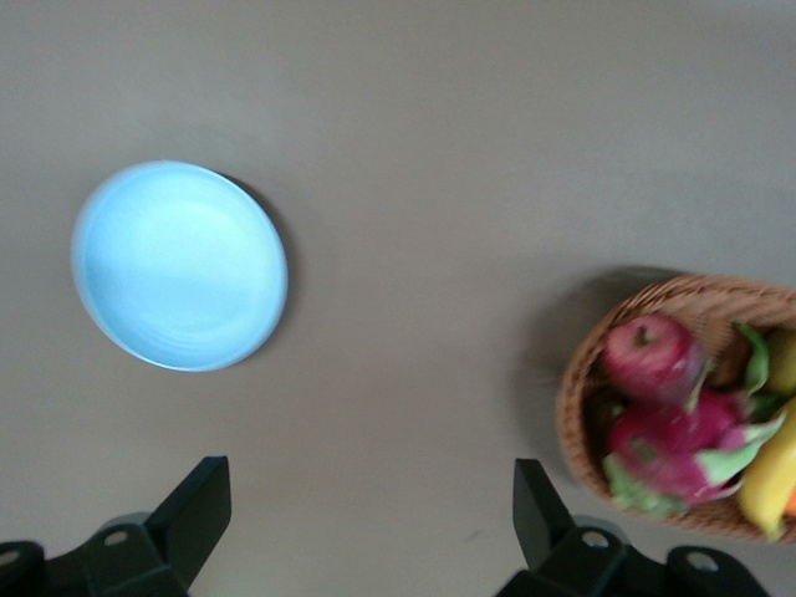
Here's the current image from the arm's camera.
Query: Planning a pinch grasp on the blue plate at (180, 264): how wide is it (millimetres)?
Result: 204 millimetres
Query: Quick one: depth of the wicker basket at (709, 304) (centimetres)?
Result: 45.1 centimetres
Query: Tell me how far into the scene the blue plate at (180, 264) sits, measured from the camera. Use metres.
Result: 0.467 metres
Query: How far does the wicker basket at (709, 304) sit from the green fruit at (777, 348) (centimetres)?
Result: 7.7 centimetres
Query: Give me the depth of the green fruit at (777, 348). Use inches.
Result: 17.7 inches
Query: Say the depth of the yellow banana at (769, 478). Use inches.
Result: 16.2 inches
